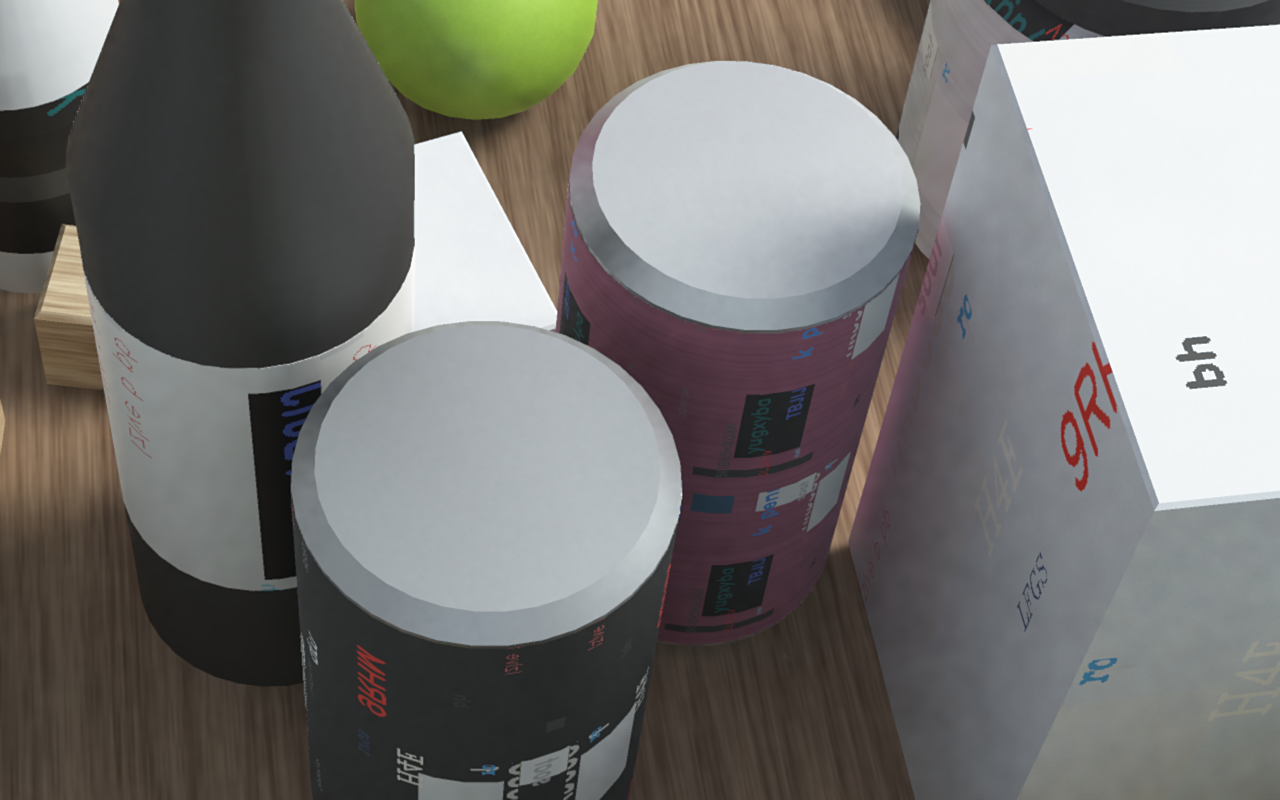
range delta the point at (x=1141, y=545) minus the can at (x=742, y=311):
-60 mm
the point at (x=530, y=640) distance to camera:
381 mm
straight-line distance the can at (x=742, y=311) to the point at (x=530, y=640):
77 mm
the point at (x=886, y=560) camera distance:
506 mm
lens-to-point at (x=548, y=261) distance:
578 mm
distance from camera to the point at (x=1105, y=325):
372 mm
